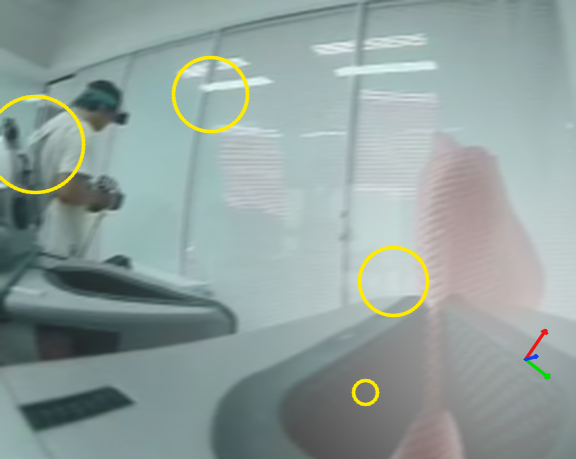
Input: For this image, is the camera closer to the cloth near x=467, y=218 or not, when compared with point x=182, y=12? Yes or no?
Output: yes
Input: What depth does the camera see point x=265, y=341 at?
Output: 0.09 meters
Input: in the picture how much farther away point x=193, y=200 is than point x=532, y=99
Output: 1.13 meters
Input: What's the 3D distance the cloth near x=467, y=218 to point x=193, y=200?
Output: 2.27 meters
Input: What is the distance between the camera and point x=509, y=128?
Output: 1.22 meters
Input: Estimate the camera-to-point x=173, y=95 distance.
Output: 2.48 meters
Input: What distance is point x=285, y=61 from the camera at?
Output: 1.93 meters
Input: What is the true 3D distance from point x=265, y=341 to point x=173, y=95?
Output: 2.71 meters
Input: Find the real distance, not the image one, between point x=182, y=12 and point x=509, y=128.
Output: 2.61 meters
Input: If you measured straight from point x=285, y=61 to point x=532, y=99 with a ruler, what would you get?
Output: 1.43 meters
